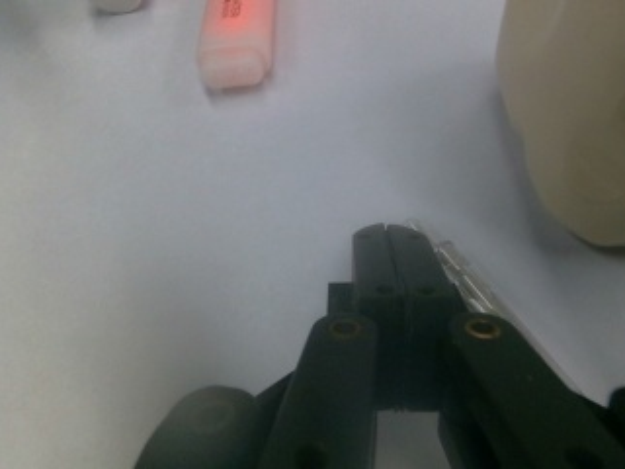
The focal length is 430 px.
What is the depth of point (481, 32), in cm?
15.2
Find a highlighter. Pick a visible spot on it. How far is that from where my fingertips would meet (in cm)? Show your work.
Where the fingertips would meet: pixel (382, 258), depth ≈ 11.2 cm
Highlighter: pixel (237, 38), depth ≈ 14.3 cm
Ahead = object depth - fingertip depth = 14.3 - 11.2 = 3.1 cm
Right of the fingertips ≈ -4.6 cm
Down from the fingertips ≈ -7.3 cm
Straight-line distance = √(ahead² + right² + down²) = √(3.1² + (-4.6)² + (-7.3)²) = 9.2 cm
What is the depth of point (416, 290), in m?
0.076
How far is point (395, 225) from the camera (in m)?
0.120
